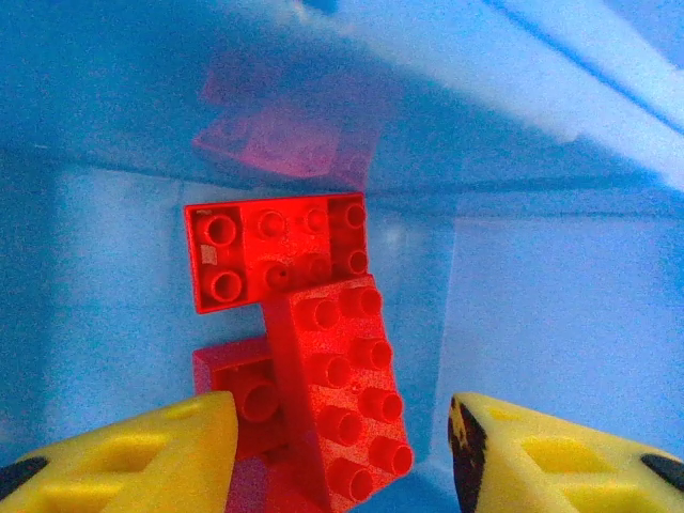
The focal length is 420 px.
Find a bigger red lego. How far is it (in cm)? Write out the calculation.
Location: (331, 347)
Edges: (284, 407), (395, 385)
Size in pixels = √((395 − 284)² + (407 − 385)²) = 113 px
Real size ≈ 3.4 cm
Depth = focal length × real size ÷ size in pixels = 420 × 3.4 ÷ 113 = 12.6 cm
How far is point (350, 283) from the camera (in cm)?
12.5
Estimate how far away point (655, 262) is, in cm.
14.2
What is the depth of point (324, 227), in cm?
13.9
